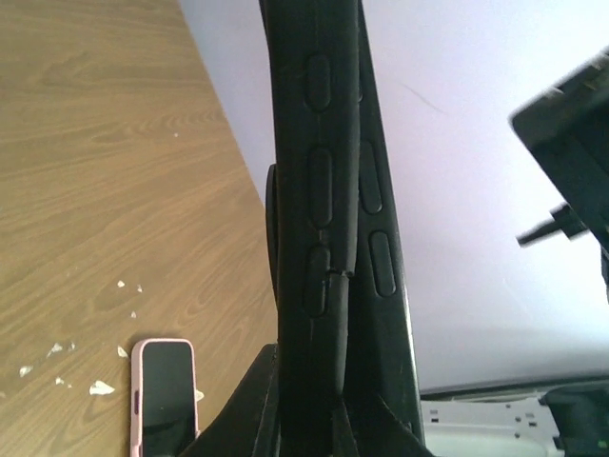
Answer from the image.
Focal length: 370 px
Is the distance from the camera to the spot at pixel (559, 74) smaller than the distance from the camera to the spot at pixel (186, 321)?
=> No
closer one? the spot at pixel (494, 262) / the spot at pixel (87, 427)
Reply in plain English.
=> The spot at pixel (87, 427), by the look of it.
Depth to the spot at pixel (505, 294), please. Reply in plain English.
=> Its depth is about 0.683 m.
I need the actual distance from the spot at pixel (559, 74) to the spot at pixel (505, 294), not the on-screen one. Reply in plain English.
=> Close to 0.374 m.
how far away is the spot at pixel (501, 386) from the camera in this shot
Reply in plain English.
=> About 0.749 m.
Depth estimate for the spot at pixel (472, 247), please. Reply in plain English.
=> Depth: 0.663 m.
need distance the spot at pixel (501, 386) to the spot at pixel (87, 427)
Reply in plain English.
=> I get 0.753 m.
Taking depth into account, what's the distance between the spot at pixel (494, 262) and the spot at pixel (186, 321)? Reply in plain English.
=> It comes to 0.536 m.
